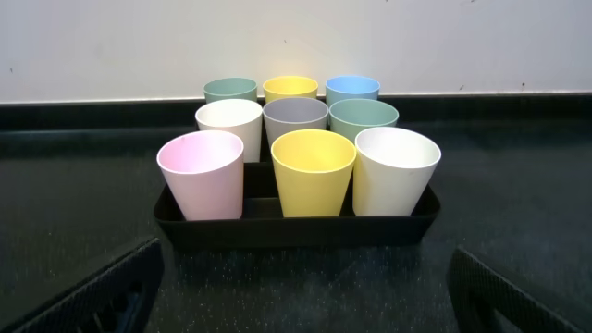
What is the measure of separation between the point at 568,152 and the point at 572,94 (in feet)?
0.407

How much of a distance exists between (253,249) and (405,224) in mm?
144

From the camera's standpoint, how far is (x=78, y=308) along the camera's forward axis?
6.2 cm

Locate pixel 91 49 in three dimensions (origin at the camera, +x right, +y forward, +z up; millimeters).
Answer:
(-304, 455, 181)

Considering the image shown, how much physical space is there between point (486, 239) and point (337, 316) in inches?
6.95

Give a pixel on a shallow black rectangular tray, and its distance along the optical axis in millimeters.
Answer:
(296, 230), 274 millimeters

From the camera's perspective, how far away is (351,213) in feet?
1.046

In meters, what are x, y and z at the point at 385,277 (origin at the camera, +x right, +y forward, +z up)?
(0.084, 0.261, -0.096)

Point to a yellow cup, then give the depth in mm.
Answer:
(314, 173), 240 mm

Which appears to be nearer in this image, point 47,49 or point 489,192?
point 489,192

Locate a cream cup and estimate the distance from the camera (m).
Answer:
(396, 171), 0.247 m

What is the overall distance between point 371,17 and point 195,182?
1.143 feet

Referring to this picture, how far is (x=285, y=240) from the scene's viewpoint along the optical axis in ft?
0.927

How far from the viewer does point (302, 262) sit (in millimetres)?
276

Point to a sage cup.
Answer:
(231, 90)

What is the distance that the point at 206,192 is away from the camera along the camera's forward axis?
256 millimetres

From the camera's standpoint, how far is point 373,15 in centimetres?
42.4

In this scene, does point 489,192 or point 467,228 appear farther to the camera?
point 489,192

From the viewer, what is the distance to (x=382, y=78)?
471 millimetres

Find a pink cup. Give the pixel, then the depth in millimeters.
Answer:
[201,174], 243 millimeters

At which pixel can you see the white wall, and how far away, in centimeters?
[296, 42], 44.7 centimeters

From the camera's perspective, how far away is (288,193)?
0.887 feet

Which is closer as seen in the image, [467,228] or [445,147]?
[467,228]
